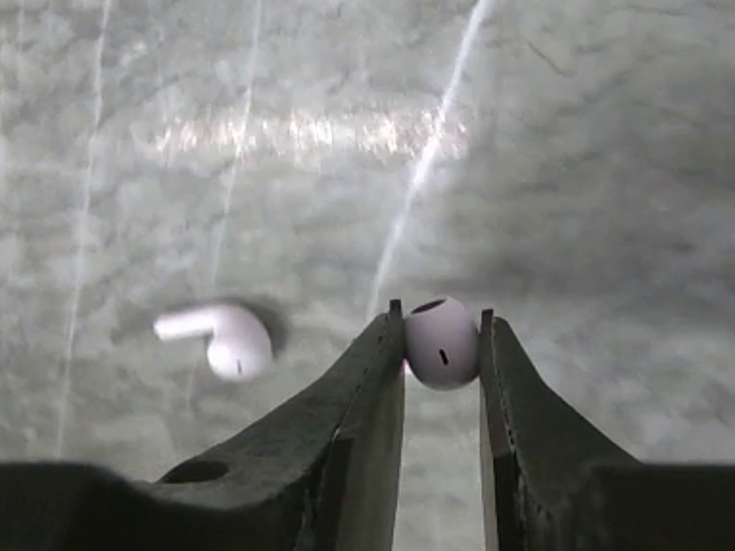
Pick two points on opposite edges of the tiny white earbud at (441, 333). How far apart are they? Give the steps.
Physical span: about 1.7 cm
Opposite edges: (441, 298), (441, 388)
Apparent span = 388 - 298 = 90 px
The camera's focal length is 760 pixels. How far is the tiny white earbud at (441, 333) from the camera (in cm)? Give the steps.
Depth = focal length * physical span / apparent span = 760 * 1.7 / 90 = 14.4 cm
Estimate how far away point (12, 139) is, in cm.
17.7
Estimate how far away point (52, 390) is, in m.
0.212
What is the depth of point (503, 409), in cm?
9.6
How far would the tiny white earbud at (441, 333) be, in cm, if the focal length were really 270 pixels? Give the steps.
Depth = focal length * physical span / apparent span = 270 * 1.7 / 90 = 5.1 cm
